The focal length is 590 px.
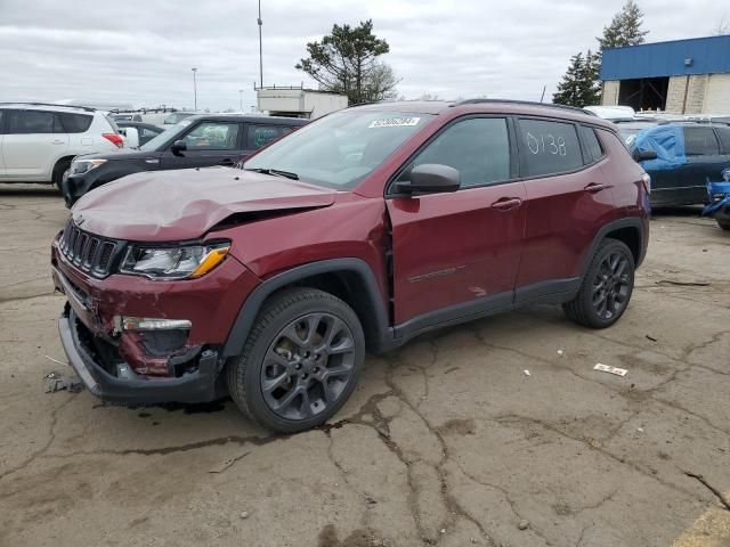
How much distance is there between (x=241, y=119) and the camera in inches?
343

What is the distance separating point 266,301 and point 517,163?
6.70ft

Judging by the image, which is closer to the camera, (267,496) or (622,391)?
(267,496)

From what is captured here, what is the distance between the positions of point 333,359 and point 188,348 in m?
0.83

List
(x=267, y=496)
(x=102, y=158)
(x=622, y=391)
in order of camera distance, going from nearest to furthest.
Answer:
(x=267, y=496) → (x=622, y=391) → (x=102, y=158)

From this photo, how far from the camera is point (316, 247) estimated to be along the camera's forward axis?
297 cm

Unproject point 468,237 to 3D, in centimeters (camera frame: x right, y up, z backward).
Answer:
(63, 22, -361)

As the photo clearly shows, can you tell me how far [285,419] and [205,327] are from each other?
701mm

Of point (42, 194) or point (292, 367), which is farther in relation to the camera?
point (42, 194)

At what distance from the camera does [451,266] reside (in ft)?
11.7

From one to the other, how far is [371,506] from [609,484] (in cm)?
115

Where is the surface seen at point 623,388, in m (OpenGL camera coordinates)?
(1.67, -0.74, -3.82)

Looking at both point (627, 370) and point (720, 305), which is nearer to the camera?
point (627, 370)

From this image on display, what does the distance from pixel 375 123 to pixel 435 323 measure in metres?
1.35

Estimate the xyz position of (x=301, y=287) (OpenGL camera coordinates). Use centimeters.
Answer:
(-33, -7, -307)

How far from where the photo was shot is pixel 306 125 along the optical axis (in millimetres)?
4492

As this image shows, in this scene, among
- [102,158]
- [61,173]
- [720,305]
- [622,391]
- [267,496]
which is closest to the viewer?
[267,496]

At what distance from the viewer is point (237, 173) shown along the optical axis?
368cm

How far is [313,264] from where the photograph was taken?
2963 mm

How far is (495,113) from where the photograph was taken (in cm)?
394

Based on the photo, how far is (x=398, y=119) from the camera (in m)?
3.78

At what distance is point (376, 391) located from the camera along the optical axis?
146 inches

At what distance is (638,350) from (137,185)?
12.1 ft
